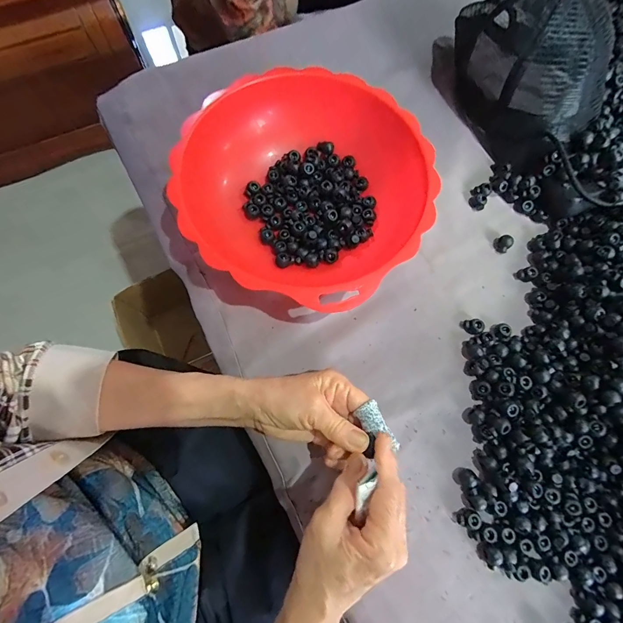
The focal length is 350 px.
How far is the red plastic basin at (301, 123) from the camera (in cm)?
35.8
